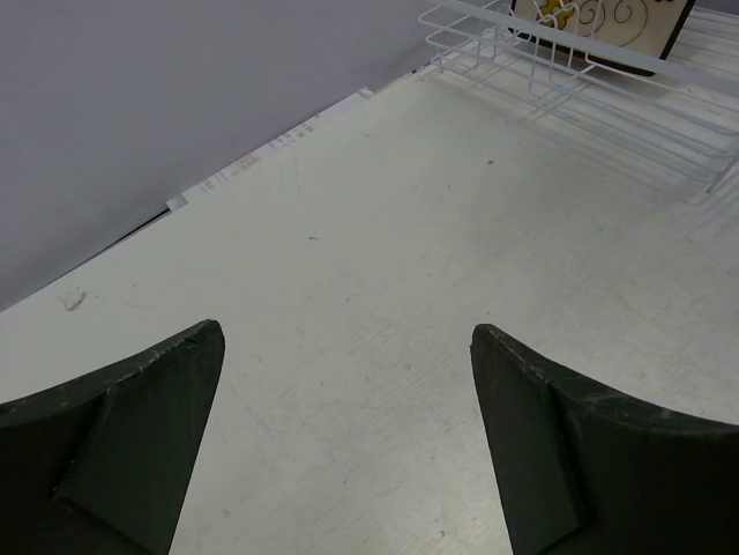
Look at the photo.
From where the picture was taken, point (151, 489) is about 101 millimeters away.
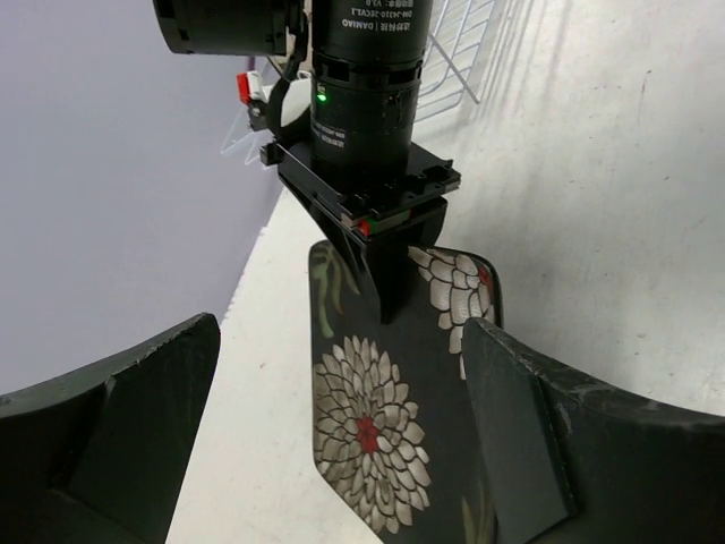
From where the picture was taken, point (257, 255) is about 695 millimeters away.
